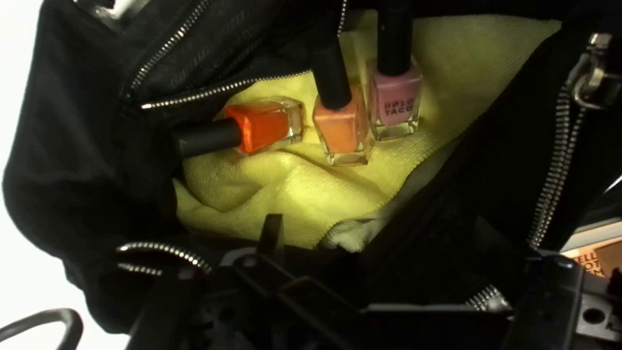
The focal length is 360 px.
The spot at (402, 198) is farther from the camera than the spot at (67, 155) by 4 in.
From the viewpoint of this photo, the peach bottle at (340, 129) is 8 in away.
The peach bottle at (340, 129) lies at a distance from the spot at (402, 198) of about 3 in.
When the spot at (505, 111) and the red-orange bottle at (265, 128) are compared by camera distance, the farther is the red-orange bottle at (265, 128).
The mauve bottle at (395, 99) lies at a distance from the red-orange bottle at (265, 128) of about 3 in.
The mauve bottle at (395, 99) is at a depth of 8 in.
